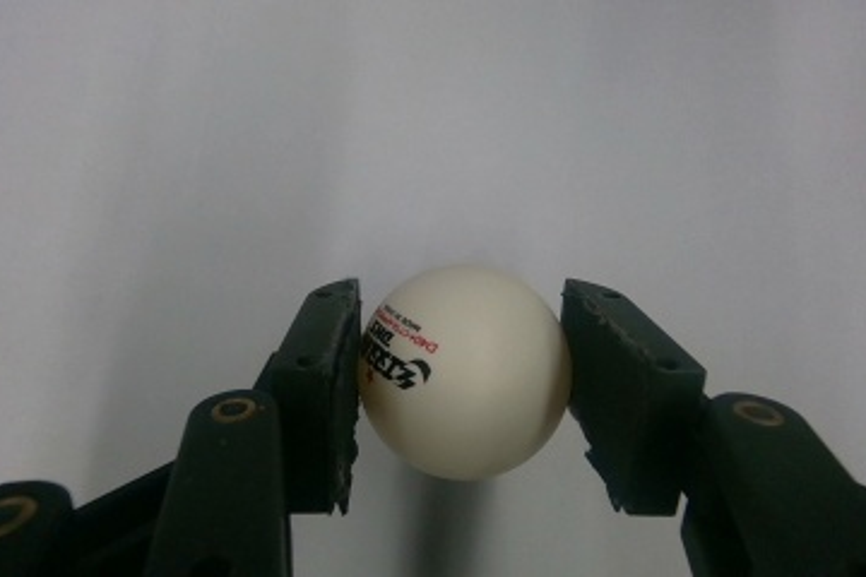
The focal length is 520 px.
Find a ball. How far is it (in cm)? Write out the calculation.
Position in the image: (465, 366)
Opposite edges: (465, 265), (465, 479)
Apparent span = 479 - 265 = 214 px
Physical span ≈ 3.3 cm
Distance = focal length * physical span / apparent span = 520 * 3.3 / 214 = 8.0 cm
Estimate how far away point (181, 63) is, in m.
0.16
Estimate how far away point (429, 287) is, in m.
0.08
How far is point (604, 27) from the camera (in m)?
0.16
